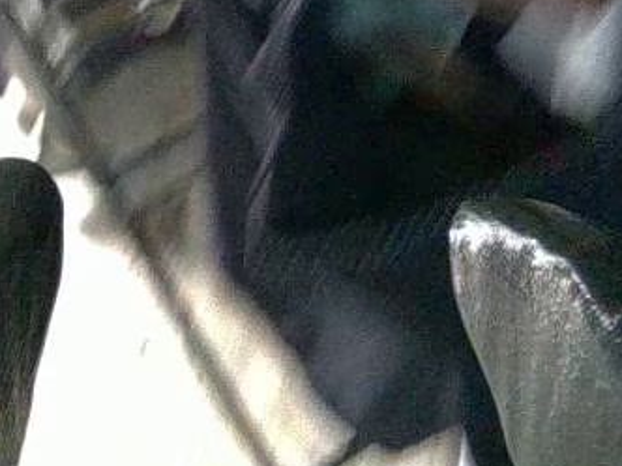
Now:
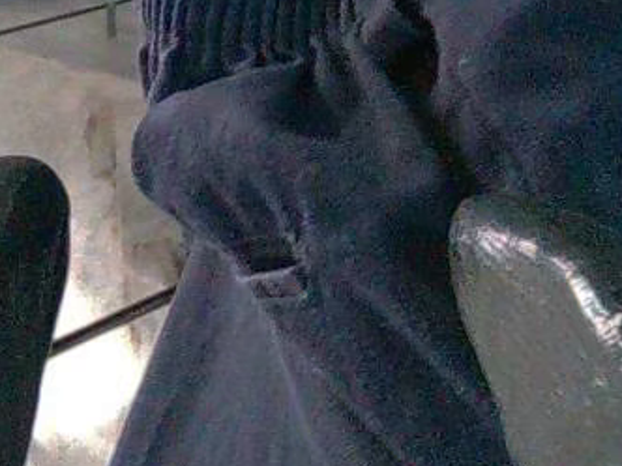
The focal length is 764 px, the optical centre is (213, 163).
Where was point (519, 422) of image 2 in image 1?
on the gripper
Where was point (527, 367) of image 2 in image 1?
on the gripper
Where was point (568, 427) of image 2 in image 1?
on the gripper
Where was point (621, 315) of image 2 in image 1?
on the gripper
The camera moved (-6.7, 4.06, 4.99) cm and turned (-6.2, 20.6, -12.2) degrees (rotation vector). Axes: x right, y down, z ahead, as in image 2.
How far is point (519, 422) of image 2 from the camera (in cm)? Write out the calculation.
Same point in image 1: it moves with the camera, so can't triangulate
Depth: about 8.5 cm
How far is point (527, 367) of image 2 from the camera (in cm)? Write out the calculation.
Same point in image 1: it moves with the camera, so can't triangulate
Depth: about 8.2 cm
